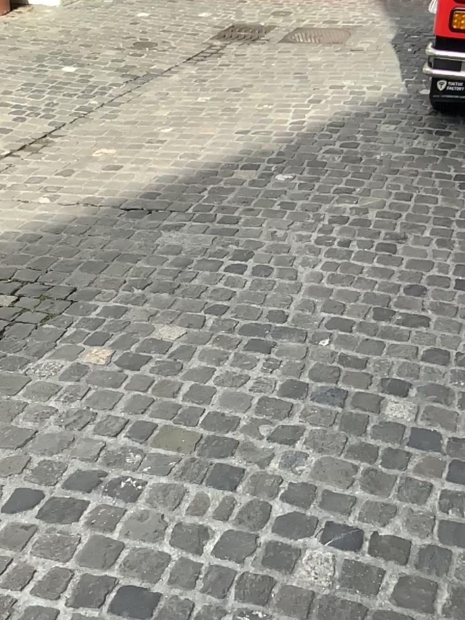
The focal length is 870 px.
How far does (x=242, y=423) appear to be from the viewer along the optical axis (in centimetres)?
242

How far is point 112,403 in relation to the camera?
100.0 inches

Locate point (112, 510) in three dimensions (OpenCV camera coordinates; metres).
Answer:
(-0.30, 0.49, 2.13)

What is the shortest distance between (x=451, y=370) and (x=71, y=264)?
1.56 meters

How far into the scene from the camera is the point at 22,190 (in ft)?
13.8

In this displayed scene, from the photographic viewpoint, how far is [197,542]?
202 centimetres

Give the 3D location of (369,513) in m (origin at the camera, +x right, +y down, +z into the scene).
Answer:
(0.34, 0.50, 2.10)

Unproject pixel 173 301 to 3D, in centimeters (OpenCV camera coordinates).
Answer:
(-21, -3, 309)

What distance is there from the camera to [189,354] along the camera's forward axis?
2.77m

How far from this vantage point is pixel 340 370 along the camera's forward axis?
2.65 m

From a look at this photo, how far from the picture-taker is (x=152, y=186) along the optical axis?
4.13m

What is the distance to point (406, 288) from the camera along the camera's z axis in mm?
3129

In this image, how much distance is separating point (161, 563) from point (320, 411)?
71 cm

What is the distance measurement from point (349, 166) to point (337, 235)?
2.76 ft

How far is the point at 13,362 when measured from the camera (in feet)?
9.12
